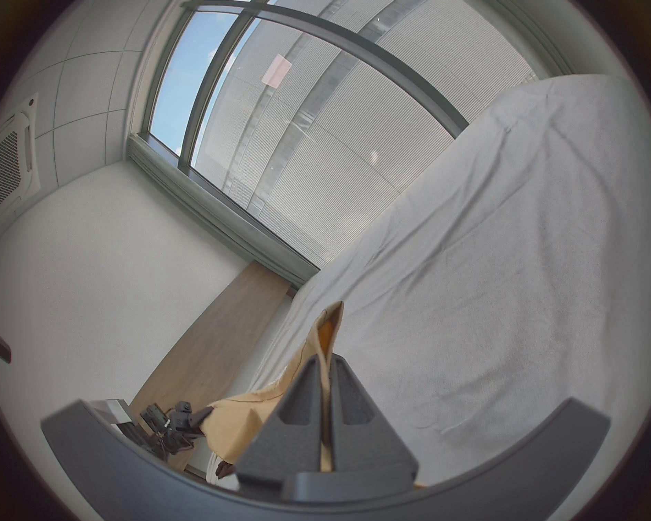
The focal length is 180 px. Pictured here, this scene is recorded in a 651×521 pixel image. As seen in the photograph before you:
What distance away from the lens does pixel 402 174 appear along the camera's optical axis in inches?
37.66

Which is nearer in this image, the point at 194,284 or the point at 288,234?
the point at 194,284

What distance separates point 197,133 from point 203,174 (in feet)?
1.196

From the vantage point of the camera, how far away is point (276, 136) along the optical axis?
3.375 ft

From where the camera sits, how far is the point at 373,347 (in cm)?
33.7

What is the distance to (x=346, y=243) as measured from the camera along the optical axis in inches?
51.46

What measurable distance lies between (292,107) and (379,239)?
99.4 centimetres

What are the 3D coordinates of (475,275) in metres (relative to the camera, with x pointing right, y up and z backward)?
(0.242, -0.023, -0.233)

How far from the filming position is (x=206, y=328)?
92.0 cm

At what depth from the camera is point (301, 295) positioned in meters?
1.263

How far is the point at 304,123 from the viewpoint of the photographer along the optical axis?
94.6 centimetres

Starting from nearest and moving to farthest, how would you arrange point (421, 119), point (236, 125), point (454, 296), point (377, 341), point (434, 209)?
point (454, 296) < point (377, 341) < point (434, 209) < point (421, 119) < point (236, 125)

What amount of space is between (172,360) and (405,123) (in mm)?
1840

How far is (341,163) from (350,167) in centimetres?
6.0

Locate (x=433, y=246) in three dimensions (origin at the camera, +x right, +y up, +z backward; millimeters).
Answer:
(249, 32, -375)

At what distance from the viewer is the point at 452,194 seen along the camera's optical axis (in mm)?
424

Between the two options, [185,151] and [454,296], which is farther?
[185,151]

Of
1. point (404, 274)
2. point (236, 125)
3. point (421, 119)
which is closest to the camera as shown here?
point (404, 274)

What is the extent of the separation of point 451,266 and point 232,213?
1413 mm

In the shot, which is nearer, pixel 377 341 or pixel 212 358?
pixel 377 341

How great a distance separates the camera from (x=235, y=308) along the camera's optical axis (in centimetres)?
110.9

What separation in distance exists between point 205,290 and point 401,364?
4.283ft

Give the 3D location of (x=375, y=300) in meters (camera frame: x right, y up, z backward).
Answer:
(0.131, -0.103, -0.449)
